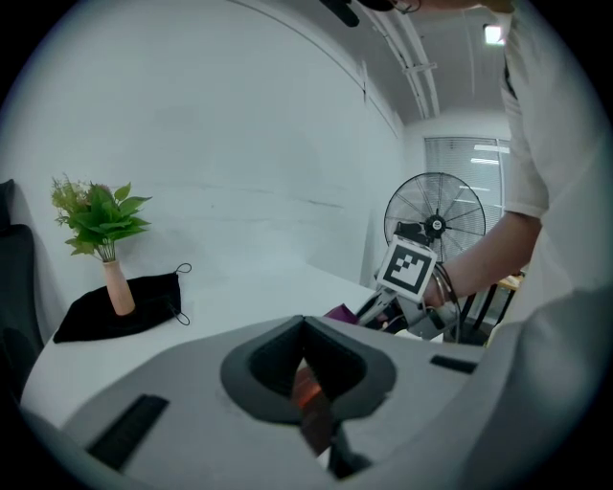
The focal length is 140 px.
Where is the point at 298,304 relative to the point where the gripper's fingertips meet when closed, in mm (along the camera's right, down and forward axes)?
(-32, 108, 261)

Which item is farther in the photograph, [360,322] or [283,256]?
[283,256]

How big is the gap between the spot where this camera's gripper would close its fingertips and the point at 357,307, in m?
0.317

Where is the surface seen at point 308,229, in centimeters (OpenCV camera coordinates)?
(0.7, -7.8, 70.2)

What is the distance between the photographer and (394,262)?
0.581ft

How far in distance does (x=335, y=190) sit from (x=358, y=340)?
817mm

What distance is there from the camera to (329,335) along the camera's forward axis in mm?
75

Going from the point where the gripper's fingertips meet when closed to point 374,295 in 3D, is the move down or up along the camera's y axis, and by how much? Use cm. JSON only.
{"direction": "down", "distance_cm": 4.4}

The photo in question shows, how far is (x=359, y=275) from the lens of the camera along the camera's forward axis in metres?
1.214

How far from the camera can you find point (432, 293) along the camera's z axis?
0.164 metres

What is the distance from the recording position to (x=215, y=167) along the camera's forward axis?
0.380 m

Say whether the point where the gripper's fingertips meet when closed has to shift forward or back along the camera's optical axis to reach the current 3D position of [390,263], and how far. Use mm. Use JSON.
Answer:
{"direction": "forward", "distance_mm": 70}

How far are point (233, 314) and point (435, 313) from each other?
390 millimetres

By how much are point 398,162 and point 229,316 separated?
88.26 inches

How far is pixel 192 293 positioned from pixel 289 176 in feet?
1.809

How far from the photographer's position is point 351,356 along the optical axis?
57 mm

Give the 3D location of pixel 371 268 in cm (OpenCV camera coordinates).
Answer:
(64.3, 23.7, 138.1)

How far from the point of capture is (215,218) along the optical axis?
41.6 cm

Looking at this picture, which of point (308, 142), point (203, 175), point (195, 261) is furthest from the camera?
point (308, 142)

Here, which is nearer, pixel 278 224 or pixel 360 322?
pixel 360 322

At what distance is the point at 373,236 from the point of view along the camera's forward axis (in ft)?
4.147

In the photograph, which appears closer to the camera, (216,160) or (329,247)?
(216,160)

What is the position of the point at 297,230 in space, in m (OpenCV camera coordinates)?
(-0.046, -0.068, 0.654)

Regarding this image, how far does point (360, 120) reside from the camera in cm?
85.4

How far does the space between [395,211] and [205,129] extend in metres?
1.234

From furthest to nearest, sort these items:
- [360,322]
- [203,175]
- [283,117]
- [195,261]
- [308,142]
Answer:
[308,142] → [283,117] → [195,261] → [203,175] → [360,322]

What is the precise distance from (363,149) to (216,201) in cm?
105.0
